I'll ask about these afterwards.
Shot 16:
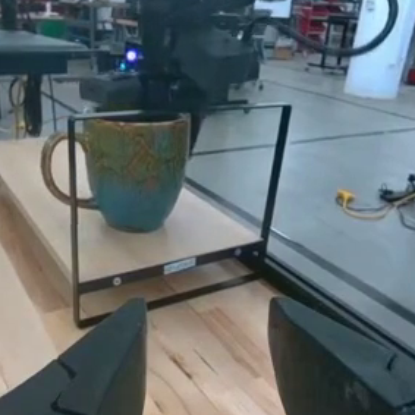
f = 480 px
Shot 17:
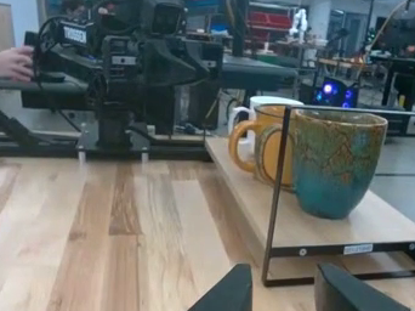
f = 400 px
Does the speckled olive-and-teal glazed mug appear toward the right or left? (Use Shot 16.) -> left
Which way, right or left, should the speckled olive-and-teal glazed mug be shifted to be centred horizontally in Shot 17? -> left
